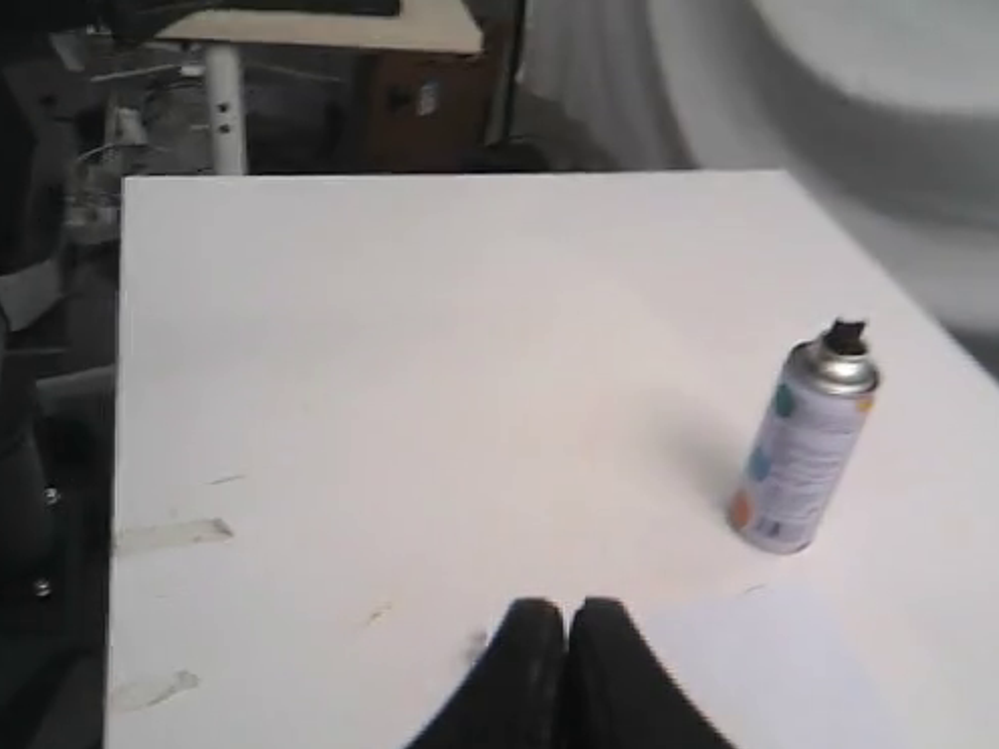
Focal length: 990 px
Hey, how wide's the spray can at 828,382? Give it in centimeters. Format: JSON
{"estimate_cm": 5.3}
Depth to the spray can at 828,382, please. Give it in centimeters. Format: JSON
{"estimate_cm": 57.6}
